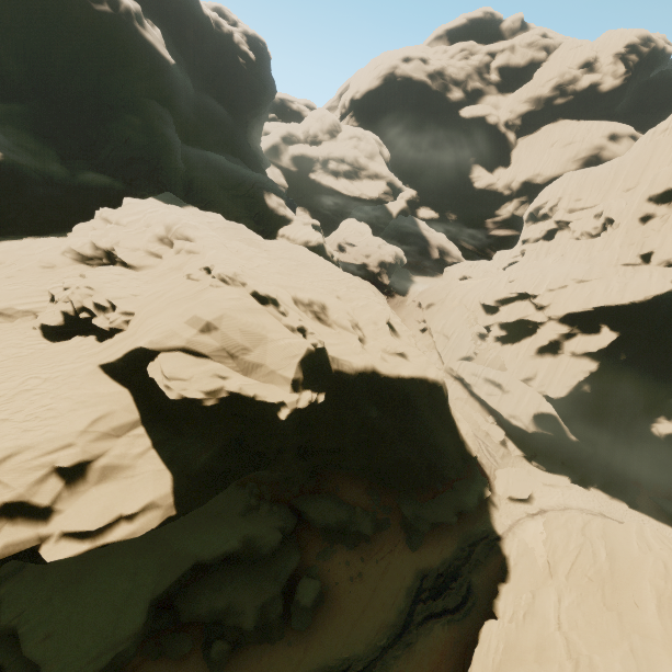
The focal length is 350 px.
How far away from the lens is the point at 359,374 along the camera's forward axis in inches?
856

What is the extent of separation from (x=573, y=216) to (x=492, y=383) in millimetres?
31611

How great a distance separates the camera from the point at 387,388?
79.9 feet

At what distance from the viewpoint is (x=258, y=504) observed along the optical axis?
2488 centimetres

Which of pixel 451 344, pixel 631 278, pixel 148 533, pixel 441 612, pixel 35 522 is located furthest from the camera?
pixel 451 344

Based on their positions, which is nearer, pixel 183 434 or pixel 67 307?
pixel 183 434

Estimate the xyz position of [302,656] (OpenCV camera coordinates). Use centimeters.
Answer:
(-201, 1871, 2077)

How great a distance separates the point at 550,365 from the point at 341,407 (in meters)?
28.8

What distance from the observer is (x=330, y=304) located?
82.7 feet

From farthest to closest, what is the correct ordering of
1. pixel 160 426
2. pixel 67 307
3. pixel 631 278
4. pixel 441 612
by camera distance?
pixel 631 278 > pixel 441 612 > pixel 67 307 > pixel 160 426

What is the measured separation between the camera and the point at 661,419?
106 feet

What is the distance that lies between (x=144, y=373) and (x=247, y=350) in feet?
14.3

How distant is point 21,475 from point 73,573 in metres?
12.8

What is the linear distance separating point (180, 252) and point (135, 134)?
21415 mm

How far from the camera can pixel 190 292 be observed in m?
18.2

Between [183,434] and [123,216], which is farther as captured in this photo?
[123,216]

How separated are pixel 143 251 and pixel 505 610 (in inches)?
1289

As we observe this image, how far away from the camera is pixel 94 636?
16371 mm

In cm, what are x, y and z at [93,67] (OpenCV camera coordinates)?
(-2289, -2535, 3253)

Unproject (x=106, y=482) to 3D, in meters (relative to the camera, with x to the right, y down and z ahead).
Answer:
(-7.55, 4.83, 11.54)

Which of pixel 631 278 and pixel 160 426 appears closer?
pixel 160 426

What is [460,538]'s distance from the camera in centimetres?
2716

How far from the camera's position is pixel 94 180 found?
3097 cm
